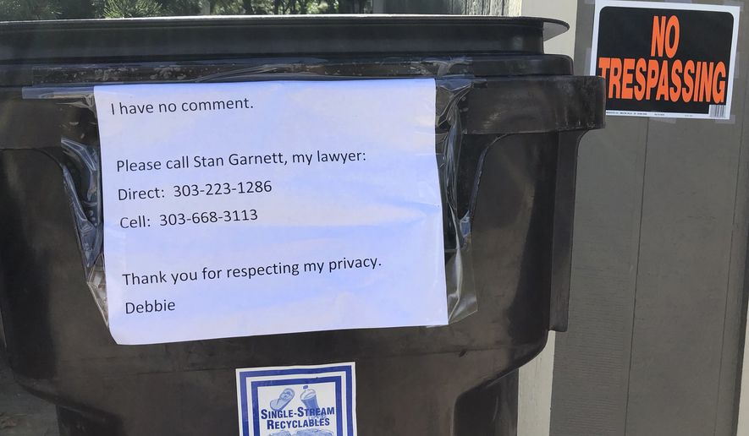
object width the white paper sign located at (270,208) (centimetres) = 27.7
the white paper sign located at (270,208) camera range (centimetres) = 77.8
